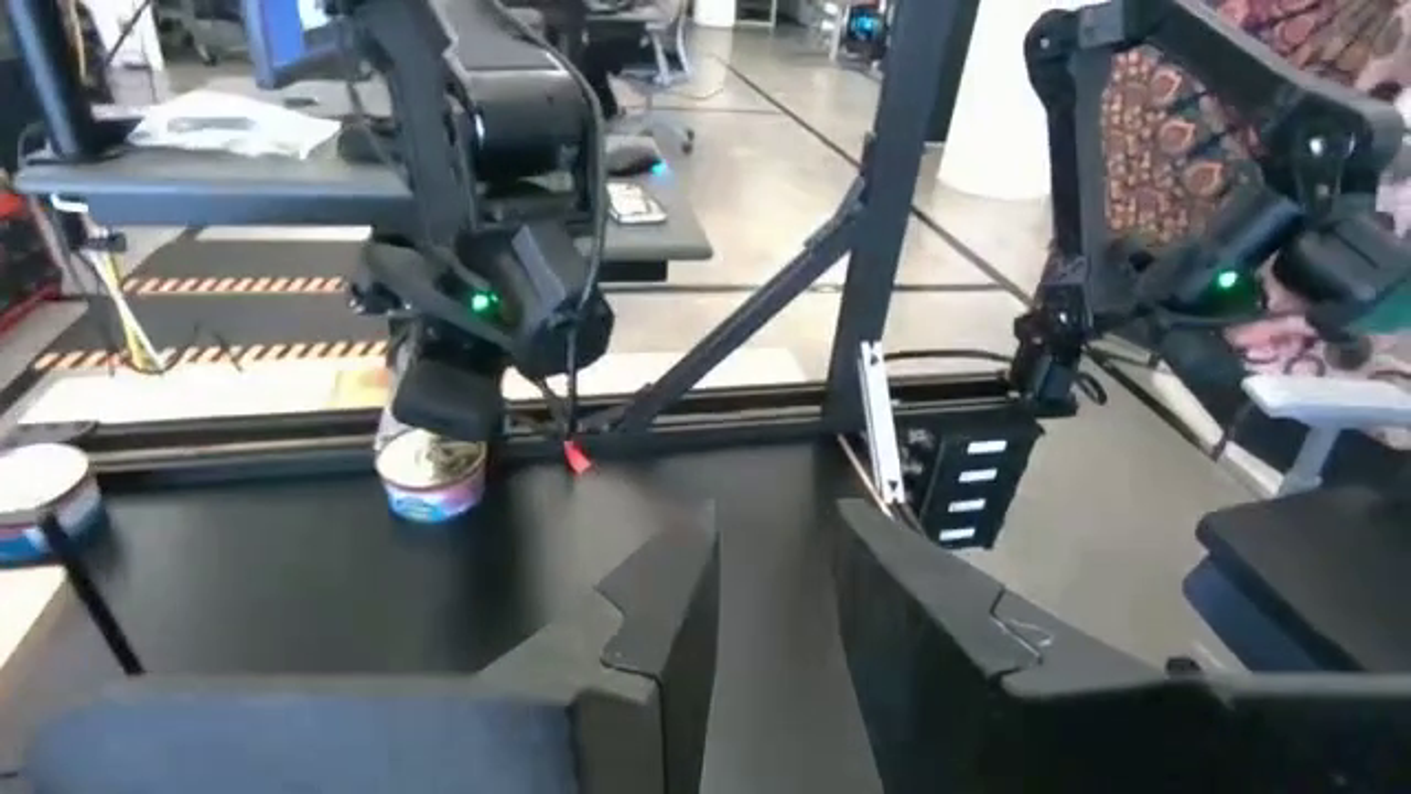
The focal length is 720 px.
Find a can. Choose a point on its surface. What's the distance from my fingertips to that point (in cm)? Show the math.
Where the fingertips would meet: at (778, 528), depth ≈ 11.0 cm
Can: at (428, 464), depth ≈ 56.9 cm
Forward = object depth − fingertip depth = 56.9 − 11.0 = 45.9 cm
Right of the fingertips ≈ -23.6 cm
Down from the fingertips ≈ 2.9 cm
Total distance = √(forward² + right² + down²) = √(45.9² + (-23.6)² + 2.9²) = 51.7 cm
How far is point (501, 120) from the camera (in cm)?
37.5
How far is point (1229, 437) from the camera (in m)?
2.374
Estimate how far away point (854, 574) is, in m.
0.093
